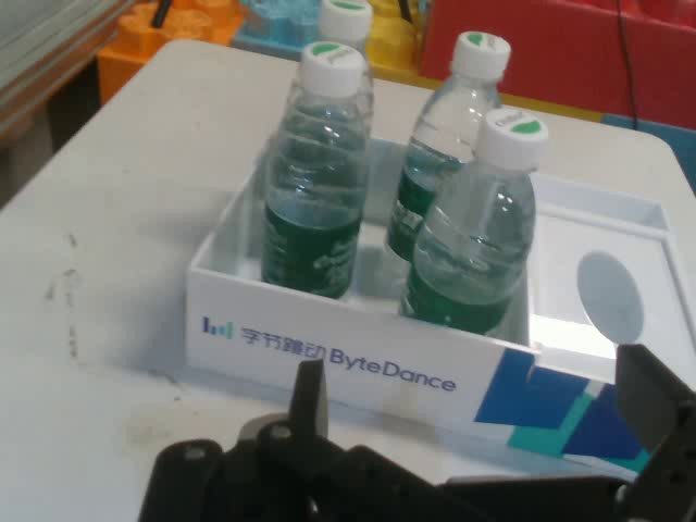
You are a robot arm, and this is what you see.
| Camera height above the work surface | 0.323 m |
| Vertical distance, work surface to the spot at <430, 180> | 0.103 m |
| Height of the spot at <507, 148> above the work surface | 0.181 m |
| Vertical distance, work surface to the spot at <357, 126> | 0.153 m |
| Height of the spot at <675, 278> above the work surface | 0.076 m |
